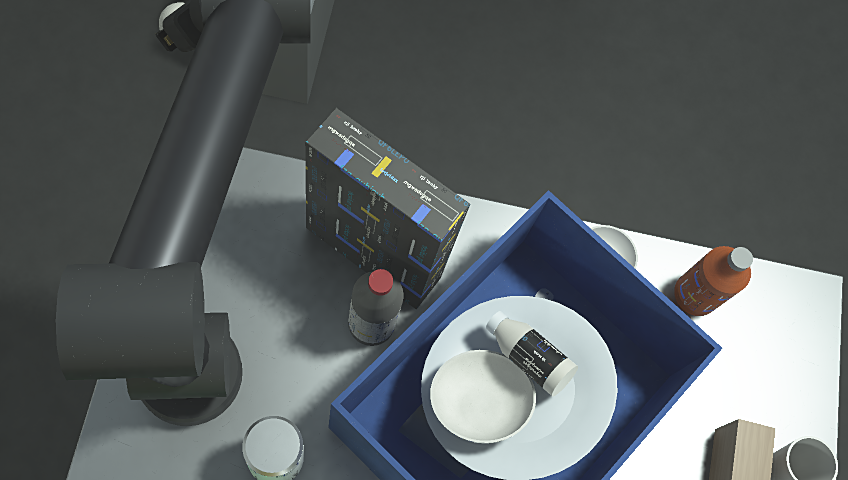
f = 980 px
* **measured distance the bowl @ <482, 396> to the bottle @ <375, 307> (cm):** 18
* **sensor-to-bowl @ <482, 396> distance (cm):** 127
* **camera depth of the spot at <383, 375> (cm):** 131
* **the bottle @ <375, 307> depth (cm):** 123
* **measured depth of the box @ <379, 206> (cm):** 117
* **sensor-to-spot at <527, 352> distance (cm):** 122
